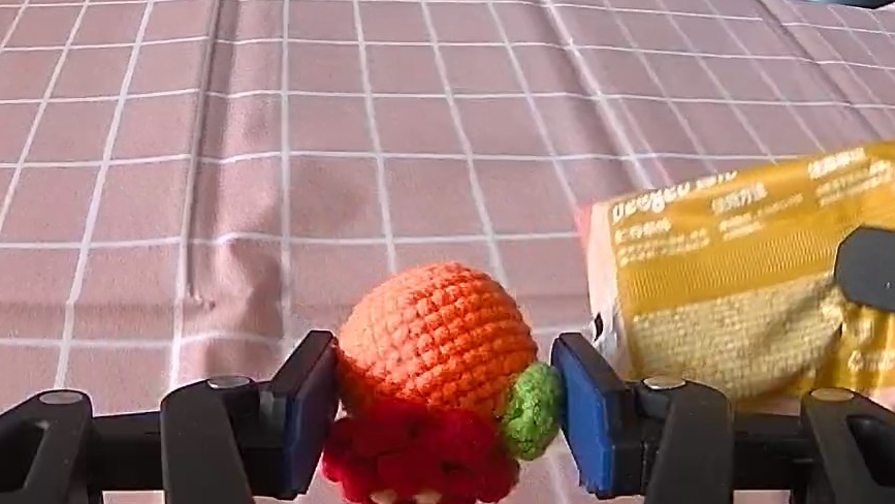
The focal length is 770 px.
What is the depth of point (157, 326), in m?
0.238
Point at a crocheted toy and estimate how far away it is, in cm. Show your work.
Position in the image: (447, 394)
Endpoints: (339, 383), (561, 407)
Size in pixels = √((561 − 339)² + (407 − 383)²) = 223 px
Real size ≈ 3.7 cm
Depth = focal length × real size / size in pixels = 770 × 3.7 / 223 = 12.8 cm
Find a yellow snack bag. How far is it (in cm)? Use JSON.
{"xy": [710, 278], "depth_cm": 16.9}
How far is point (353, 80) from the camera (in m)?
0.362
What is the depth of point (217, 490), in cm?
7.3
